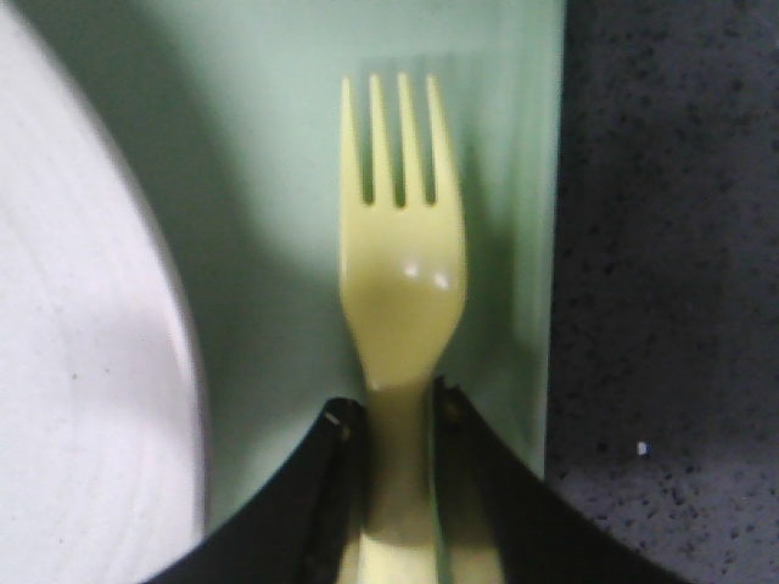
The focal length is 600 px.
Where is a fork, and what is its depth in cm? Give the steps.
Location: (402, 274)
Endpoints: (349, 328), (454, 328)
Size in pixels = 454 - 349 = 105 px
Physical size ~ 1.9 cm
Depth = focal length * physical size / size in pixels = 600 * 1.9 / 105 = 10.9 cm
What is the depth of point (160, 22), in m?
0.116
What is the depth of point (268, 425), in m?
0.136
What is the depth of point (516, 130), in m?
0.117
